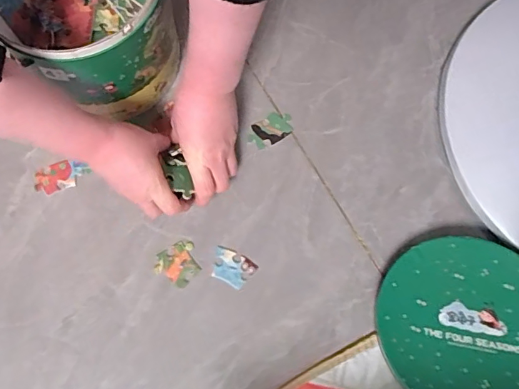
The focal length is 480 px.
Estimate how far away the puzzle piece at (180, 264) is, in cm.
53.4
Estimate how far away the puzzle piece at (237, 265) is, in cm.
53.1
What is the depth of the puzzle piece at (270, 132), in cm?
57.8
